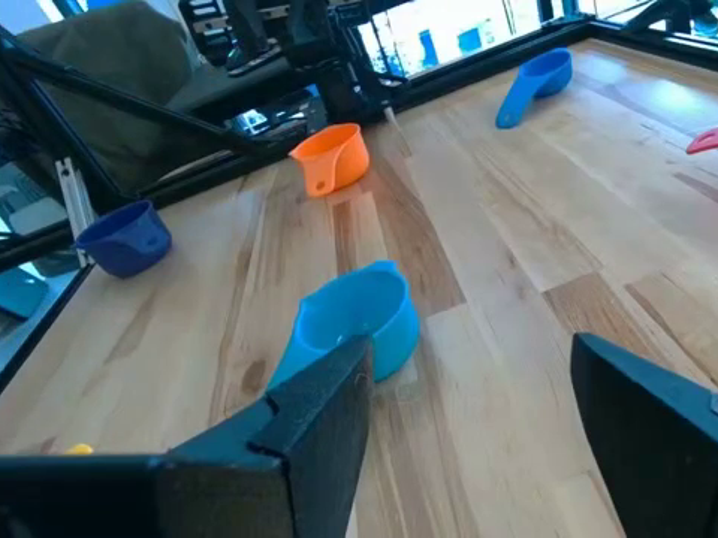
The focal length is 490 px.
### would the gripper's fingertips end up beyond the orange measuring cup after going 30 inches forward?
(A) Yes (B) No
A

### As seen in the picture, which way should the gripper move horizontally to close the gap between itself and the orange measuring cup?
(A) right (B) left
B

